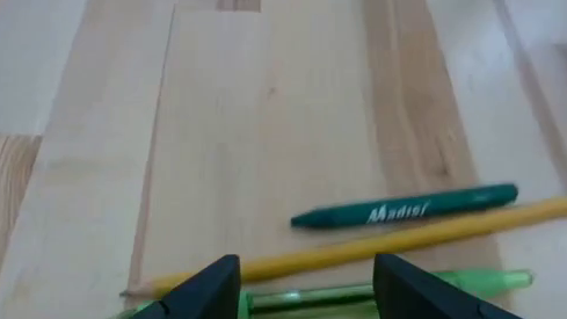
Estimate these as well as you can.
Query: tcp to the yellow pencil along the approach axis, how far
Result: 2.8cm
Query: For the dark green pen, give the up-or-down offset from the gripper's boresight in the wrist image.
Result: up: 0.7cm
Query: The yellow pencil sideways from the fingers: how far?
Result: right: 3.1cm
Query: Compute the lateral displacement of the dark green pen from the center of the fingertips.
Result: right: 3.9cm
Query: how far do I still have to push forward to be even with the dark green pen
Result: 3.6cm
